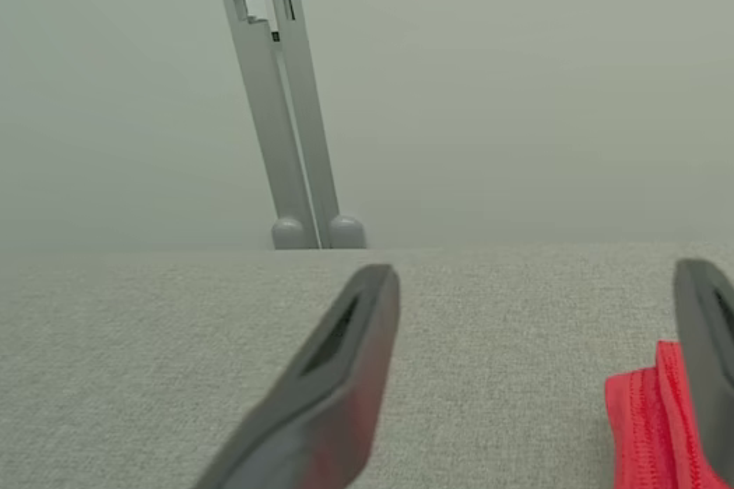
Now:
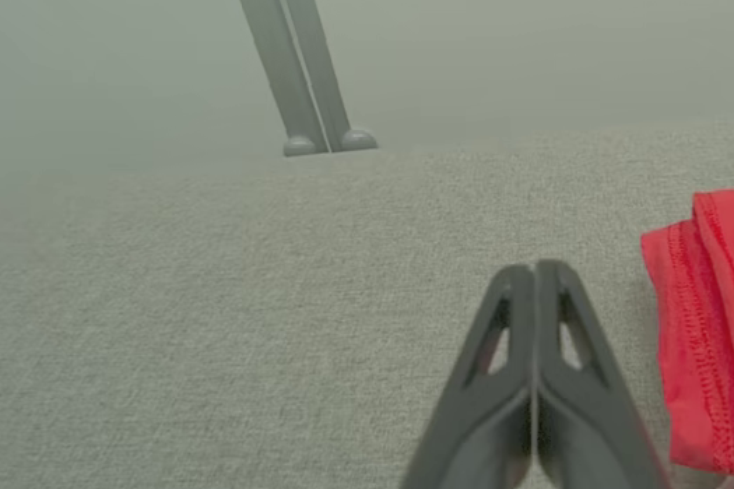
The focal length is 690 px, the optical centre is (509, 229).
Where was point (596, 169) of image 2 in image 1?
[570, 294]
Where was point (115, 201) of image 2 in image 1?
[101, 288]
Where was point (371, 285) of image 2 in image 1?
hidden
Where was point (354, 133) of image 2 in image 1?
[343, 218]
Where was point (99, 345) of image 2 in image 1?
[72, 447]
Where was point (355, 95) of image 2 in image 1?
[347, 182]
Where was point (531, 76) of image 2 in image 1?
[519, 177]
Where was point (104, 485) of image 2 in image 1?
out of view
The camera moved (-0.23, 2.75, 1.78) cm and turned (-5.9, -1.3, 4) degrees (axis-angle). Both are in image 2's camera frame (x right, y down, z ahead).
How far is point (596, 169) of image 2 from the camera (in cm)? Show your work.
In image 1: (570, 294)
Lens distortion: small
Without the rotation = (570, 294) rotated by (5.9, 1.3, -4) degrees = (587, 218)
Parallax in y = 218 - 169 = 49 px
Pixels from centre = 218 - 229 = -11 px
Depth = (focal length * move down - pixels from centre * move ahead) / parallax = (690 * 2.75 - (-11) * 1.78) / 49 = (1897.5 - (-19.58)) / 49 = 1917.08 / 49 = 39.1 cm
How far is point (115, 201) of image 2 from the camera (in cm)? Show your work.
In image 1: (101, 288)
Lens distortion: small
Without the rotation = (101, 288) rotated by (5.9, 1.3, -4) degrees = (127, 244)
Parallax in y = 244 - 201 = 43 px
Pixels from centre = 244 - 229 = 15 px
Depth = (focal length * move down - pixels from centre * move ahead) / parallax = (690 * 2.75 - 15 * 1.78) / 43 = (1897.5 - 26.7) / 43 = 1870.8 / 43 = 43.5 cm
